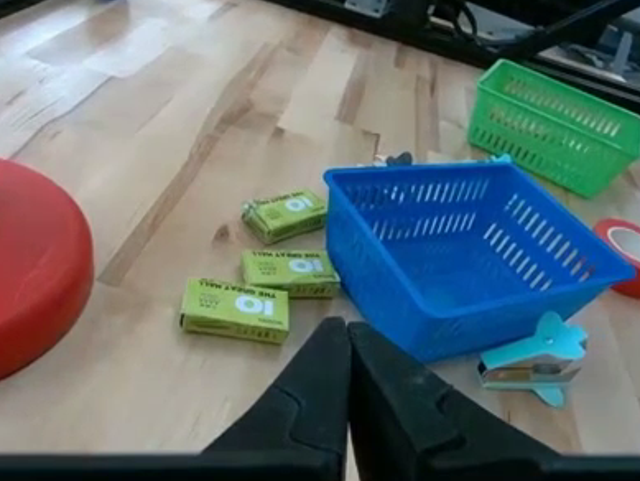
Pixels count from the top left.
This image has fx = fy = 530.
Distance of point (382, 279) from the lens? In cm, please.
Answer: 29.7 cm.
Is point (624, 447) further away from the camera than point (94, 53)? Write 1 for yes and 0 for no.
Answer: 0
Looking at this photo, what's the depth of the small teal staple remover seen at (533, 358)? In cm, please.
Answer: 31.5 cm.
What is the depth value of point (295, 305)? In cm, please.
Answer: 33.1 cm.
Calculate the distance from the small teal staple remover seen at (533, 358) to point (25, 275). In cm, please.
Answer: 28.4 cm.
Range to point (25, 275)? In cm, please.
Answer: 26.3 cm.
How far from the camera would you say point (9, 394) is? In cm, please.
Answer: 24.5 cm.
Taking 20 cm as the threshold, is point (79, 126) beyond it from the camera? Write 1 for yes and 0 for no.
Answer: 1
